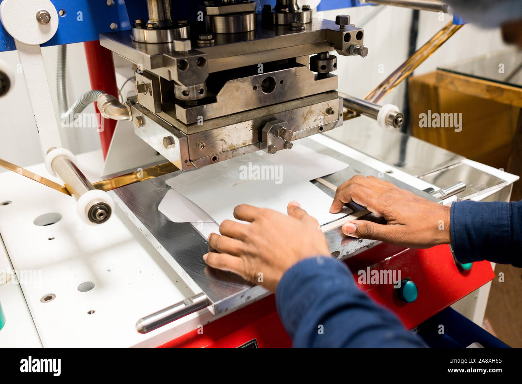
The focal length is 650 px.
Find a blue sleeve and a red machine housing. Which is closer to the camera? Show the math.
Blue sleeve: at (335, 309), depth ≈ 76.0 cm
Red machine housing: at (379, 256), depth ≈ 105.3 cm
Compare the depths: 76.0 < 105.3
Closer: blue sleeve
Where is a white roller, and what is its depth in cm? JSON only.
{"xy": [90, 201], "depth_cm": 84.6}
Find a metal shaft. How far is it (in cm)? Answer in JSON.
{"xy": [172, 313], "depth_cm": 84.5}
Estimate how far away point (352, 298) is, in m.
0.759
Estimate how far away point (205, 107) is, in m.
0.909
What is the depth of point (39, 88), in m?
0.988
